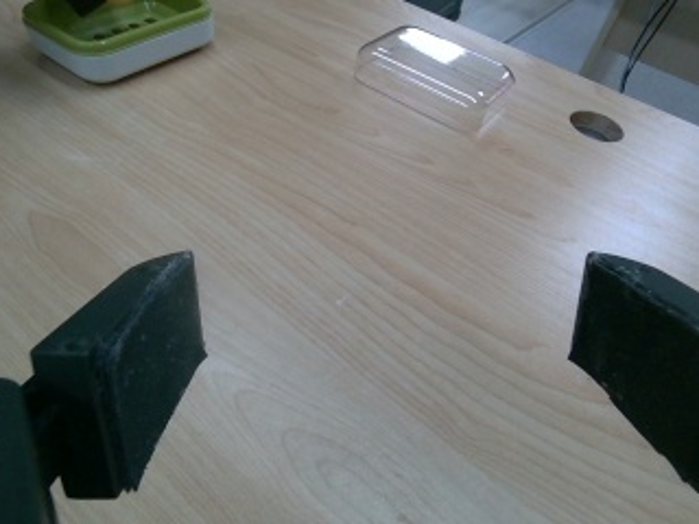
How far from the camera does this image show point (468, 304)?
0.912 feet

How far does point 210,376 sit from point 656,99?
2025 millimetres

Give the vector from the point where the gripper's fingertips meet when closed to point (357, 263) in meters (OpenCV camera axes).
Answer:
(-0.007, -0.006, 0.178)

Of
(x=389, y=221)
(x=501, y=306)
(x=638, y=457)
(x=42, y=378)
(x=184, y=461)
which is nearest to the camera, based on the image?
(x=42, y=378)

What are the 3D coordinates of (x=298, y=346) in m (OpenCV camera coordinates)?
(-0.027, 0.044, 0.248)

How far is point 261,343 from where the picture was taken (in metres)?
0.247

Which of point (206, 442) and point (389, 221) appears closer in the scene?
point (206, 442)

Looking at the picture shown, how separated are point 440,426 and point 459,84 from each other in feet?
0.986

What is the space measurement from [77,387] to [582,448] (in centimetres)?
23.4

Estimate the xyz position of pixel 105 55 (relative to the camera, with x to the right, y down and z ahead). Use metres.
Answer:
(-0.188, -0.160, 0.369)

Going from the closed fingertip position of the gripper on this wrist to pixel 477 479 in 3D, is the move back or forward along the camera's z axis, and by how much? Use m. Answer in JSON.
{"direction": "forward", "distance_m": 0.101}

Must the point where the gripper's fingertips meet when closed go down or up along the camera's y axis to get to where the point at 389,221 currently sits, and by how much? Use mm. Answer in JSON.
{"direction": "up", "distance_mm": 33}

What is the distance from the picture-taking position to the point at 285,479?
20.5 centimetres

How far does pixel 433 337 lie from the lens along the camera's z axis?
0.853 ft

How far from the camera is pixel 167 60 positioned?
16.68 inches

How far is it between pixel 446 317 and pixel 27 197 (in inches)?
10.46

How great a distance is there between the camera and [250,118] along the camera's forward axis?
1.234 ft

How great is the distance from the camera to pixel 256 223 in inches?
11.89

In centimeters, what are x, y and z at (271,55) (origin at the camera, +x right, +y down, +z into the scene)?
(-7.3, -19.6, 45.0)

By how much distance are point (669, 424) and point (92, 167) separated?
0.345m

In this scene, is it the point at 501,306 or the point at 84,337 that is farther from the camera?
the point at 501,306

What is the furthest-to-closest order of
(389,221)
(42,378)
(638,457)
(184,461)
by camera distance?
(389,221) > (638,457) > (184,461) > (42,378)

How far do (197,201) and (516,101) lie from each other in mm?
308

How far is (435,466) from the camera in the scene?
215 mm

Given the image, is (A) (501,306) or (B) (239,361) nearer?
(B) (239,361)

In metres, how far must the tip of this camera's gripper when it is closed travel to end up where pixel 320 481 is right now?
0.131

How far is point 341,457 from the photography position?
213mm
